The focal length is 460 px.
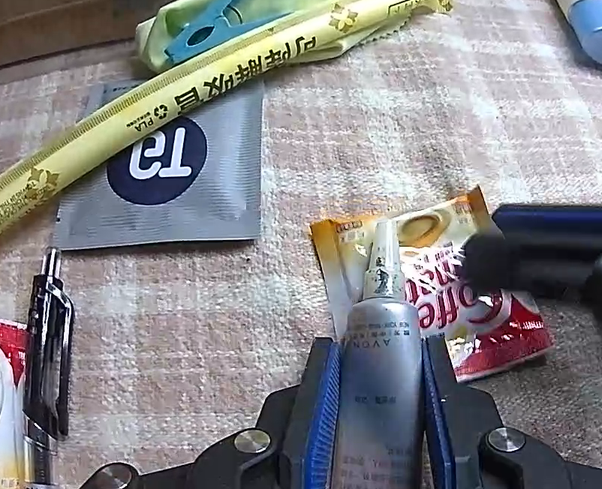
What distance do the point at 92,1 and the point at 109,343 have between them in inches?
5.92

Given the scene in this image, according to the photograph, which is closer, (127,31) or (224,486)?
(224,486)

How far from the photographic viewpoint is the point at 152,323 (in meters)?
0.135

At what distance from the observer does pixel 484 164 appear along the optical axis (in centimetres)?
16.1

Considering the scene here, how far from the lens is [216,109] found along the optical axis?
0.163m

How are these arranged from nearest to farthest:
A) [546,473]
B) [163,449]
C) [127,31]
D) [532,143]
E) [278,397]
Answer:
[546,473], [278,397], [163,449], [532,143], [127,31]

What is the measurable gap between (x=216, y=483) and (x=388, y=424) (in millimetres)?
48

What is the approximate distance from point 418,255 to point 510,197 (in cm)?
4.5

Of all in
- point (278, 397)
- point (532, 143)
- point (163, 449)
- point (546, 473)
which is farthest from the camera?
point (532, 143)

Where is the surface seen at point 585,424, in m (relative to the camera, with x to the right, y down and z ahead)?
(0.087, 0.059, 0.118)

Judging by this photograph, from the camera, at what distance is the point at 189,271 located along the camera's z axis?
5.58 inches

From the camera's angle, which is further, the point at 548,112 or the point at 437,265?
the point at 548,112

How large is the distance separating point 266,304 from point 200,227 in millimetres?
32

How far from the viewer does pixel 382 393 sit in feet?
0.351

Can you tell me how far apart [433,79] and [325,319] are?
4.45 inches

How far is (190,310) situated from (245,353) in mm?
21

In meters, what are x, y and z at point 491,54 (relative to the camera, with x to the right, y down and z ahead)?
(0.087, -0.090, 0.191)

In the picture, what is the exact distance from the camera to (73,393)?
0.126 metres

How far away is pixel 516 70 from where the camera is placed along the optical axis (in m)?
0.186

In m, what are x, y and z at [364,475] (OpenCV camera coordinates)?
(0.013, 0.054, 0.099)

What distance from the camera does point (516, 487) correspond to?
0.064 meters

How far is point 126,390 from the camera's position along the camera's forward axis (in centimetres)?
12.7

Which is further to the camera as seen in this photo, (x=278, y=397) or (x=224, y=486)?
(x=278, y=397)
